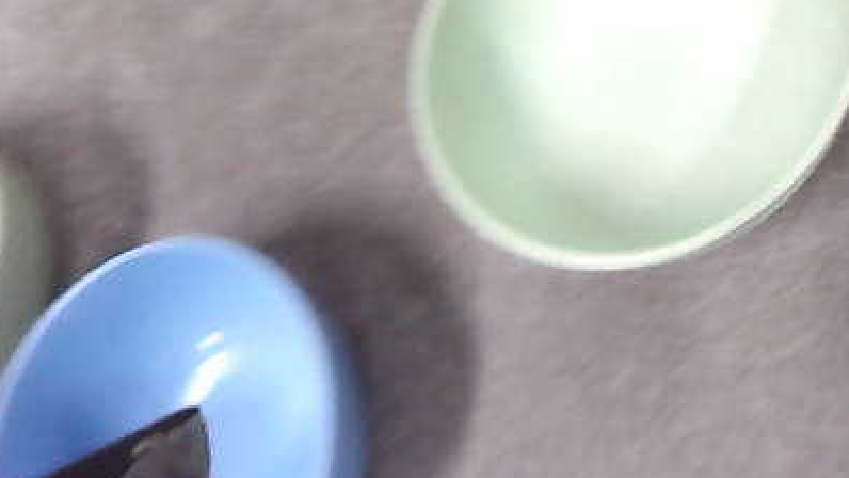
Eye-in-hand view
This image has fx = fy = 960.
Prompt: To put the pale green bowl at (643,43) at the blue bowl at (257,474), which way in the frame must it move? Answer with up or down.
Response: down

Prompt: If the pale green bowl at (643,43) stays put, which way does the blue bowl at (257,474) go to reach it, right or left?
Response: right

